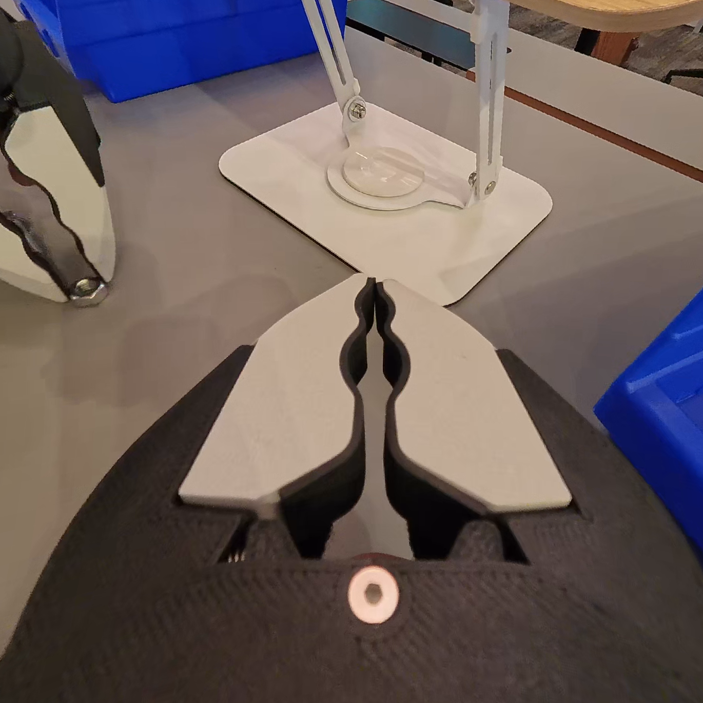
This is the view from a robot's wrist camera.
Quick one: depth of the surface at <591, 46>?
~153.4cm

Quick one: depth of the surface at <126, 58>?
~34.4cm

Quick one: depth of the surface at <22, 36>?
~17.3cm

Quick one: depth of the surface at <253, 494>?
~6.9cm

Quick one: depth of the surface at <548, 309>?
~24.3cm

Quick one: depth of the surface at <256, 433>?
~7.8cm

